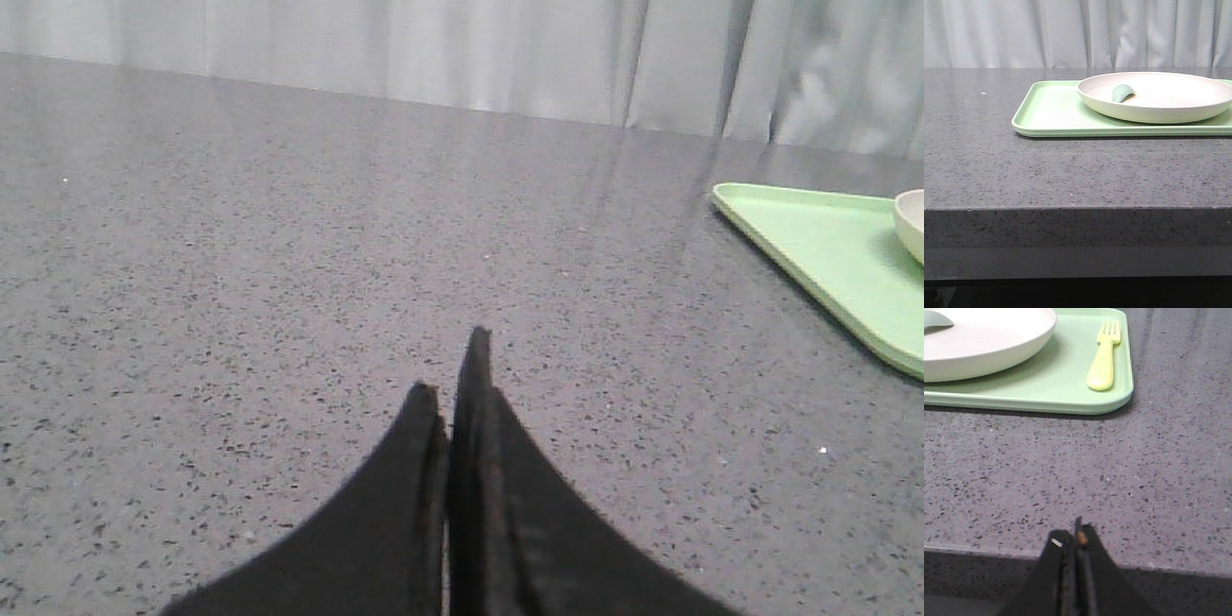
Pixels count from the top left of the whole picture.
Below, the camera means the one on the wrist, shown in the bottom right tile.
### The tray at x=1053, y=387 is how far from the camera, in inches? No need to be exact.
12 inches, roughly.

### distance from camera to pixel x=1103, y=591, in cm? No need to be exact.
Looks like 8 centimetres.

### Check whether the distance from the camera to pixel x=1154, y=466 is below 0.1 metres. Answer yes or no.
no

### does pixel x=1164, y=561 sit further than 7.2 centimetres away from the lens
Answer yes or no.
yes

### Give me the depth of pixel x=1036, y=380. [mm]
Estimated at 328 millimetres.

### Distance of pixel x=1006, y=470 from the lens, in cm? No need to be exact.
I'd estimate 23 centimetres.

